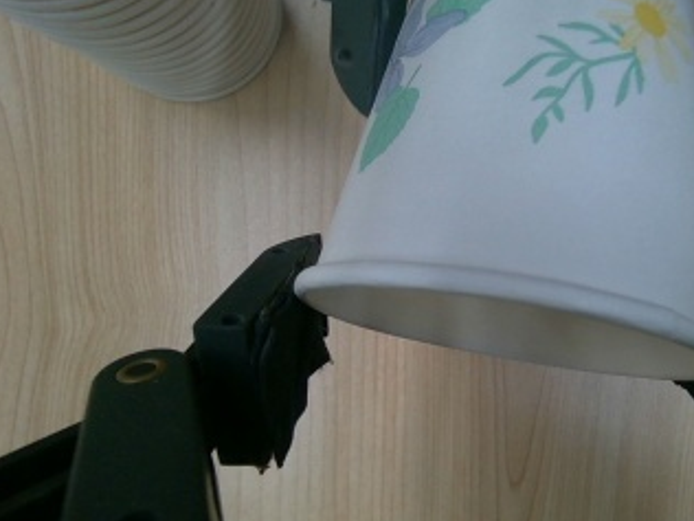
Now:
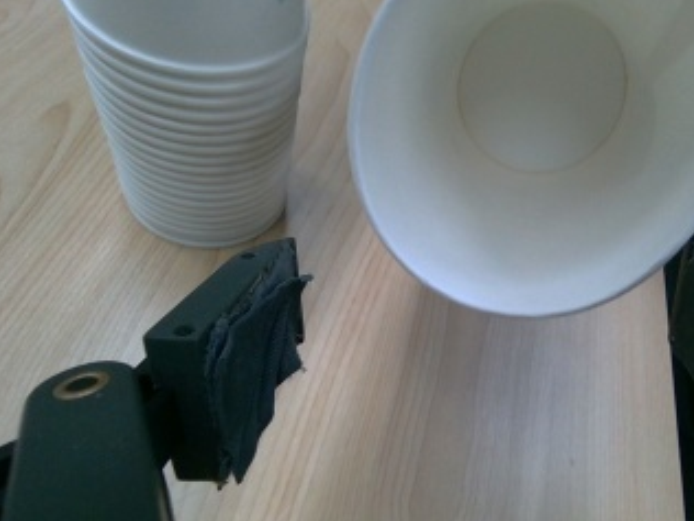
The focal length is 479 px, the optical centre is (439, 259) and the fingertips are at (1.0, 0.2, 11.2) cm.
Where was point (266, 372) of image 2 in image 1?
[301, 362]
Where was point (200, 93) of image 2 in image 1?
out of view
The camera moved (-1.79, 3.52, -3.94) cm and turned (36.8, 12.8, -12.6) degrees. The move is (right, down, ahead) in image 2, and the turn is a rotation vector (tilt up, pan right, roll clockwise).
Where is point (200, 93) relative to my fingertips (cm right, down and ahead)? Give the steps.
In image 1: out of view, so can't triangulate
Depth ≈ 14.7 cm
Right of the camera = (x - centre x) × depth / focal length = (200 - 439) × 14.7 / 479 = -7.3 cm
Down from the camera = (y - centre y) × depth / focal length = (93 - 259) × 14.7 / 479 = -5.1 cm
Offset = (right, down, depth) - fingertips = (-7.3, -5.1, 14.7) - (1.0, 0.2, 11.2) = (-8.3, -5.3, 3.5) cm
Is that point where the fingertips would close? no
